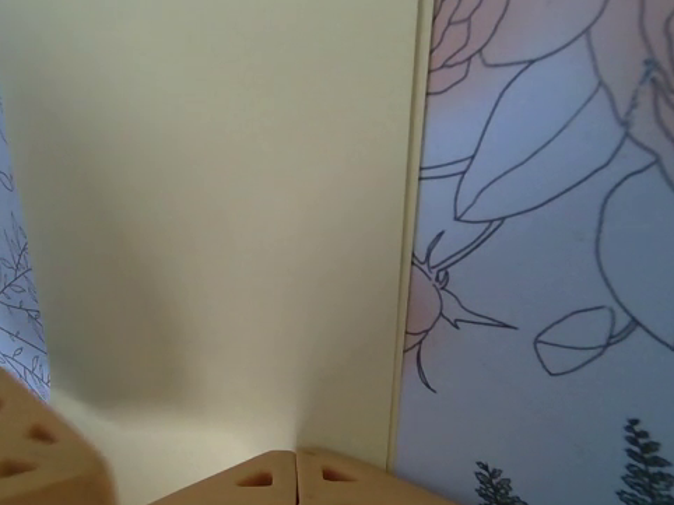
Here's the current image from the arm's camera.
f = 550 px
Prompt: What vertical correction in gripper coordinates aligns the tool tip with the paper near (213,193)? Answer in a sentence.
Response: It's 45 mm up in the gripper's frame.

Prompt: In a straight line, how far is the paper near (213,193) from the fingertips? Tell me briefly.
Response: Roughly 50 mm.

